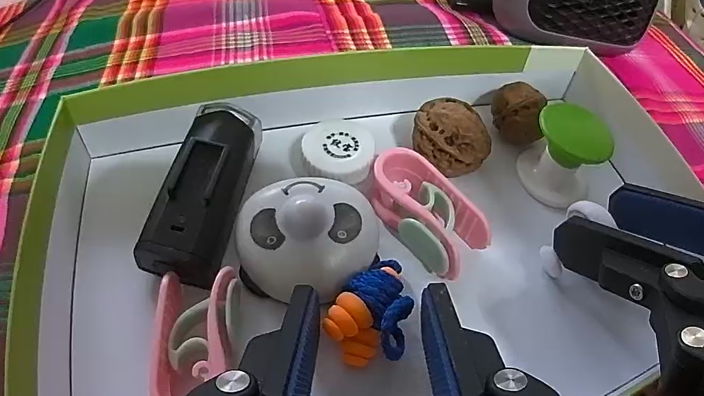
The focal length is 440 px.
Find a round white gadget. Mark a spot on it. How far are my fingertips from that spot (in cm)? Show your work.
Where the fingertips would meet: at (367, 299), depth ≈ 13.1 cm
Round white gadget: at (339, 150), depth ≈ 15.2 cm
Ahead = object depth - fingertip depth = 15.2 - 13.1 = 2.1 cm
Right of the fingertips ≈ -1.0 cm
Down from the fingertips ≈ -4.7 cm
Distance = sqrt(ahead^2 + right^2 + down^2) = sqrt(2.1^2 + (-1.0)^2 + (-4.7)^2) = 5.2 cm
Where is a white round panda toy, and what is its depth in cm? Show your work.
Pixel: (299, 230)
Edge pixels: (235, 240), (378, 240)
Size in pixels = 378 - 235 = 143 px
True size ≈ 4.4 cm
Distance = focal length * true size / size in pixels = 440 * 4.4 / 143 = 13.5 cm
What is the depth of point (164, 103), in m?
0.151
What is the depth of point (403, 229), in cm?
14.4
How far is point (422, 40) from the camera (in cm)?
23.8
